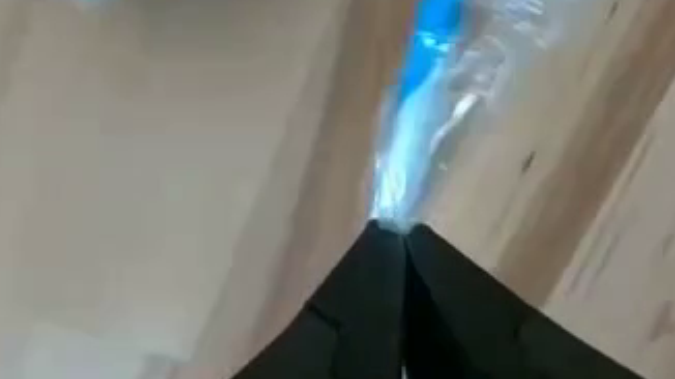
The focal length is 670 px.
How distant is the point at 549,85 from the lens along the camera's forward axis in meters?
0.165

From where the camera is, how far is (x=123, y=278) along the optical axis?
0.573ft

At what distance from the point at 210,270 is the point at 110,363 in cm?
4.0

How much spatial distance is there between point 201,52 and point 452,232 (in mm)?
79

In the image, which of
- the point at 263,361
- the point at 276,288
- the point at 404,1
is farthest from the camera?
the point at 276,288

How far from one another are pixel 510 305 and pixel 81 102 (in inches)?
4.61

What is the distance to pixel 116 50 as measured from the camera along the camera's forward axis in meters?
0.152

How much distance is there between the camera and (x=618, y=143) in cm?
17.2

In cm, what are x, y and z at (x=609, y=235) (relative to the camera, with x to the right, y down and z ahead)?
(7.4, 1.2, 18.3)

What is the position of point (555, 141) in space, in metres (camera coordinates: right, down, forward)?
(0.056, -0.012, 0.171)

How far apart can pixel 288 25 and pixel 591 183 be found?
0.291ft

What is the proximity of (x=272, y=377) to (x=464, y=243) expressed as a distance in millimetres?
125

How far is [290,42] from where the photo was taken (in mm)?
154

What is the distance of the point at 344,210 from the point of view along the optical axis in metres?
0.173

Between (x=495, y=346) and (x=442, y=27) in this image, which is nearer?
(x=495, y=346)

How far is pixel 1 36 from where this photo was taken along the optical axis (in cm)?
14.8

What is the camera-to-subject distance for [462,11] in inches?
6.10

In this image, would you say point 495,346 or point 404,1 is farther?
point 404,1

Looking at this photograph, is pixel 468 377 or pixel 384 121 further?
pixel 384 121

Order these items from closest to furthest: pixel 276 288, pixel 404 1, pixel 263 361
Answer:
1. pixel 263 361
2. pixel 404 1
3. pixel 276 288

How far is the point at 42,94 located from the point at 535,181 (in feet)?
0.404

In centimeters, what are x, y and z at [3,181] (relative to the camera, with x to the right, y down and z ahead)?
(-8.1, -0.2, 16.1)

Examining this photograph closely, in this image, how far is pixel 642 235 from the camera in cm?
18.4
